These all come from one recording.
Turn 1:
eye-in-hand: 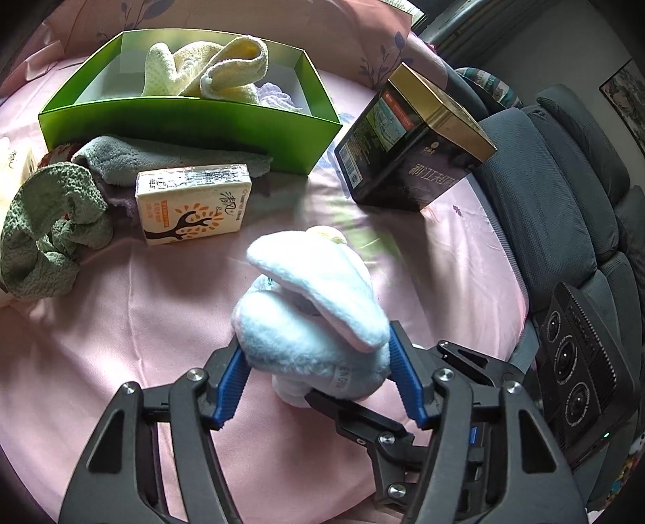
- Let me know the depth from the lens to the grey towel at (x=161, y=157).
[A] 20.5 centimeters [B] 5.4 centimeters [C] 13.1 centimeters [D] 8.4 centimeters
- [C]
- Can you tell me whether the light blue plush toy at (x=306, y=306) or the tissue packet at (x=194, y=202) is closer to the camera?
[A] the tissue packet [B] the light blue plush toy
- [B]
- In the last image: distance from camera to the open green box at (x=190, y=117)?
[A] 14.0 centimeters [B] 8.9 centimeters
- [A]
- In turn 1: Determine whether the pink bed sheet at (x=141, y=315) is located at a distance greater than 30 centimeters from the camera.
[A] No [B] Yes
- [A]
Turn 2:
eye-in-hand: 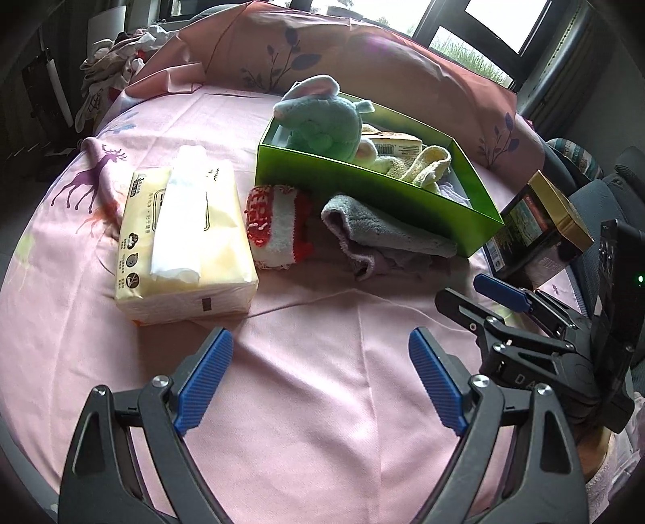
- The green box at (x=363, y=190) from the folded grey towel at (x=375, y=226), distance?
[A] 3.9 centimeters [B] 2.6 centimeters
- [A]
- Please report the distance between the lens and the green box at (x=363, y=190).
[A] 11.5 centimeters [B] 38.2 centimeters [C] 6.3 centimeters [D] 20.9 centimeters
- [D]
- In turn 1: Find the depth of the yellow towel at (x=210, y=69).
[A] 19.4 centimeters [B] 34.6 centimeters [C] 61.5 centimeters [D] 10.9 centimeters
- [D]
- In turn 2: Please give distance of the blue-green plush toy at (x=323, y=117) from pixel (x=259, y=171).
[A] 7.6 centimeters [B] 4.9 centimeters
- [A]
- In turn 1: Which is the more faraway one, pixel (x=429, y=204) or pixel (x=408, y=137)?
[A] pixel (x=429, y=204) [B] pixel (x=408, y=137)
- [A]
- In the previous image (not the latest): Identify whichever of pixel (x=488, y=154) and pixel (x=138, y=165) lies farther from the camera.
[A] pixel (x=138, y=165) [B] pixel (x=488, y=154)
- [B]
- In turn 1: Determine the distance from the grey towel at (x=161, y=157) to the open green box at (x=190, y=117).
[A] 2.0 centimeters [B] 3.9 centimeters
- [B]
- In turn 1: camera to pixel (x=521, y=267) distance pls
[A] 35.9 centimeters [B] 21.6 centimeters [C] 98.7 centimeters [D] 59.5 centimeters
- [D]
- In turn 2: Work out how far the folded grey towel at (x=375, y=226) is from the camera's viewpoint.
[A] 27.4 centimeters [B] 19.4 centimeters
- [B]
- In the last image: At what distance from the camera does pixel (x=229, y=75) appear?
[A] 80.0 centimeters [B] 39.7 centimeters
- [B]
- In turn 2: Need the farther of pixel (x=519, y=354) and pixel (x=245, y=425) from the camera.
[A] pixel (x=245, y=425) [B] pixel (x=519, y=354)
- [A]
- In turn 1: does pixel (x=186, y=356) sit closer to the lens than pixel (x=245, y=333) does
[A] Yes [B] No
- [B]
